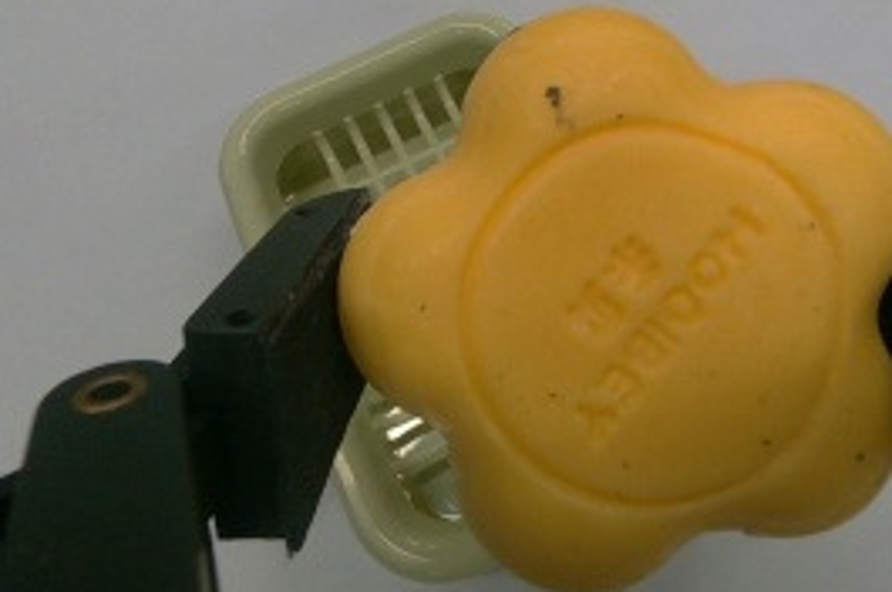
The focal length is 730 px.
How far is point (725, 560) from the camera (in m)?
0.166
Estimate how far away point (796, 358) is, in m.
0.070
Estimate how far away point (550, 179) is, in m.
0.070
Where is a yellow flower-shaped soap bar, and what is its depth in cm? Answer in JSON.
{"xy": [614, 280], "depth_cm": 7.0}
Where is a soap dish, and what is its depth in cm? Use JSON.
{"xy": [358, 126], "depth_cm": 19.3}
